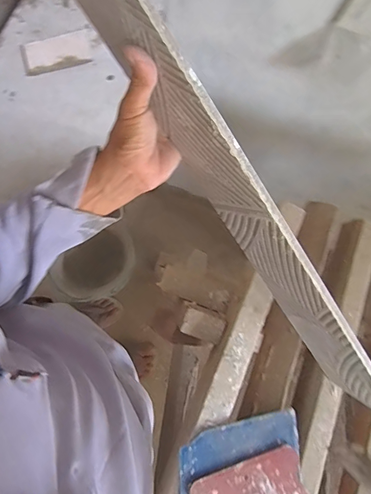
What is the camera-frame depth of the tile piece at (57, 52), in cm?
157.6
